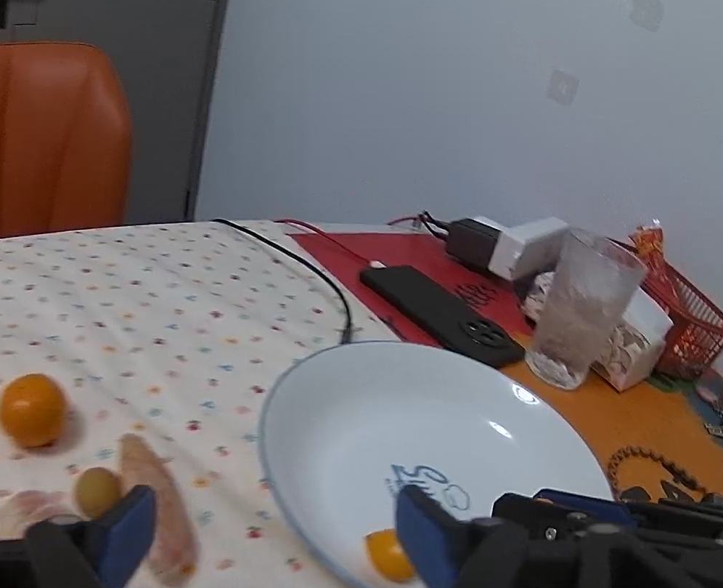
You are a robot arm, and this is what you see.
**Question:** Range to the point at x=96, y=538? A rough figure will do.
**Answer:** 0.09 metres.

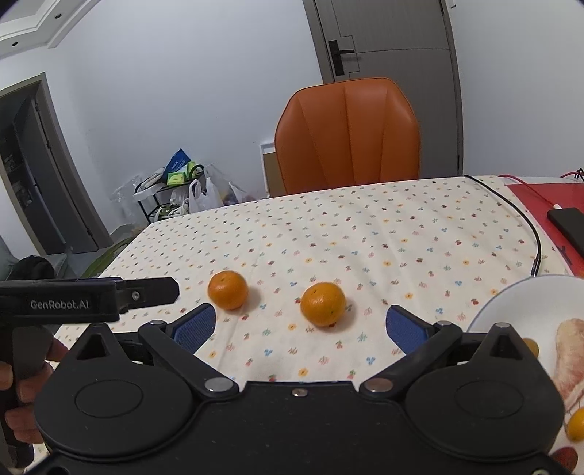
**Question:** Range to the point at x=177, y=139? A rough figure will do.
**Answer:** 1.87 metres.

